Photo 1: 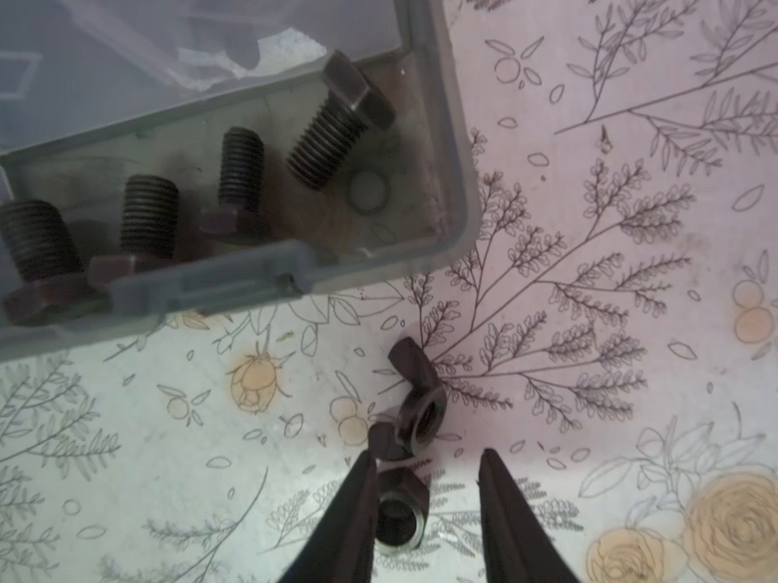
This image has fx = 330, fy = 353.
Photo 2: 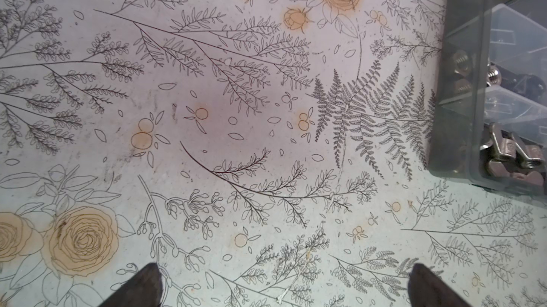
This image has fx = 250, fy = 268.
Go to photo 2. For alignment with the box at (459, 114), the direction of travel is right.
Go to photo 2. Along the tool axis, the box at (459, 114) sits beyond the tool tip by 13.2 cm.
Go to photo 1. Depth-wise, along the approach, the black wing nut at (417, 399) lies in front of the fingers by 1.2 cm.
